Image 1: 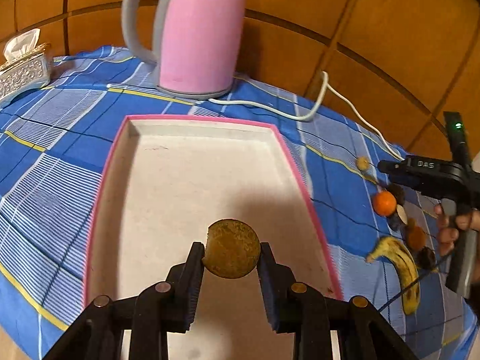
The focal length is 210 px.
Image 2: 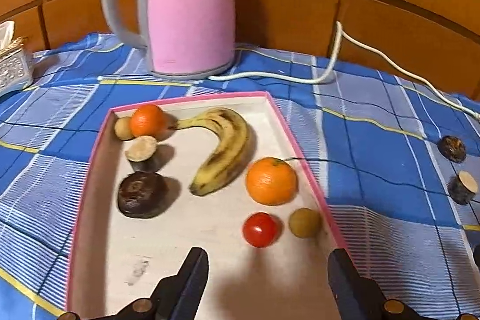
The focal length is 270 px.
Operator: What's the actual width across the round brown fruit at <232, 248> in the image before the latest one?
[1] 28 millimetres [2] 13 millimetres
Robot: [1] 28 millimetres
